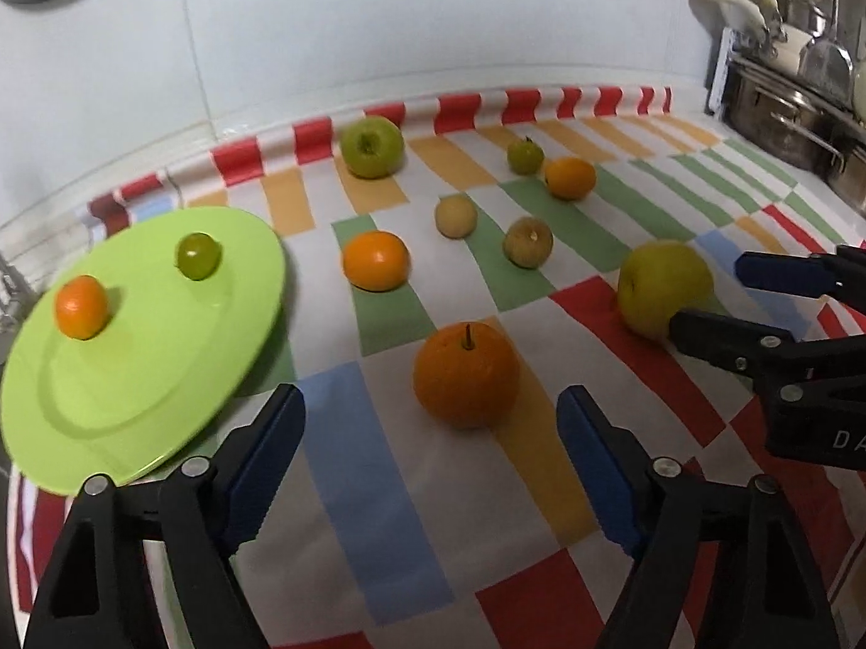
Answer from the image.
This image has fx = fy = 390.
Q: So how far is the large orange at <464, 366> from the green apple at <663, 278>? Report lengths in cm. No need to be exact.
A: 10 cm
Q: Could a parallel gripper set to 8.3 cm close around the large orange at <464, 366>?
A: Yes
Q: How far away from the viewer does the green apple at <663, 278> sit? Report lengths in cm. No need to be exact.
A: 15 cm
